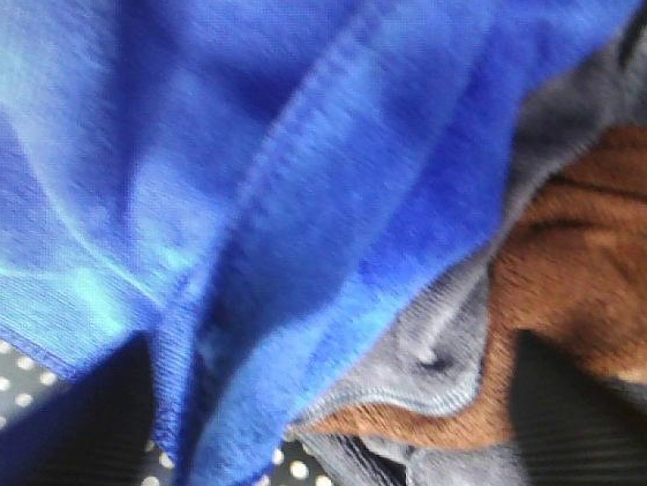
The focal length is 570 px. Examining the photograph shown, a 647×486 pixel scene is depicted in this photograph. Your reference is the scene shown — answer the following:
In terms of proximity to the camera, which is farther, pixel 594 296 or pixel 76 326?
pixel 76 326

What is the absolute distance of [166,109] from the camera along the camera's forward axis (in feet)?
0.45

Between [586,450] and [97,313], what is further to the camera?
[97,313]

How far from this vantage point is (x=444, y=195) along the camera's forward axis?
0.390 ft

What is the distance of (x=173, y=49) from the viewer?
133mm

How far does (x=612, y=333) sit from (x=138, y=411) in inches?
3.95

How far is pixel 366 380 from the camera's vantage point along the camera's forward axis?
0.16 meters

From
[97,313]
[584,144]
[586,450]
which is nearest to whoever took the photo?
[586,450]

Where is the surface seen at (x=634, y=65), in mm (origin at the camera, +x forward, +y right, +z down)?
(120, 67, -38)

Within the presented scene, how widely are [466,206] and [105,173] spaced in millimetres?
87

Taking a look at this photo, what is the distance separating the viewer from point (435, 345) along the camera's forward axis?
0.474 feet

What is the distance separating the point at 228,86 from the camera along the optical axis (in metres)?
0.13

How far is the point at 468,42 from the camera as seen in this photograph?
0.352 feet

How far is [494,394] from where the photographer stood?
0.14 metres

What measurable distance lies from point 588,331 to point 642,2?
70mm

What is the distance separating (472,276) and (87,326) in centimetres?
10.9

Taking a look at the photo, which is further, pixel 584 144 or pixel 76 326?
pixel 76 326

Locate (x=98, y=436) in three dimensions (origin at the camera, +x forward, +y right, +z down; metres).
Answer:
(0.096, -0.037, 0.032)

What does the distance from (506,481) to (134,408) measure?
101 mm

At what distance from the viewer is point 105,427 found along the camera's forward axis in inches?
3.88

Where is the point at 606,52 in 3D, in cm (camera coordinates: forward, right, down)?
(11.9, 6.0, -4.0)

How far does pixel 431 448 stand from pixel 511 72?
0.10 metres

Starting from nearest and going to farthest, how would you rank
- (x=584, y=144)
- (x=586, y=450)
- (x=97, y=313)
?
(x=586, y=450)
(x=584, y=144)
(x=97, y=313)
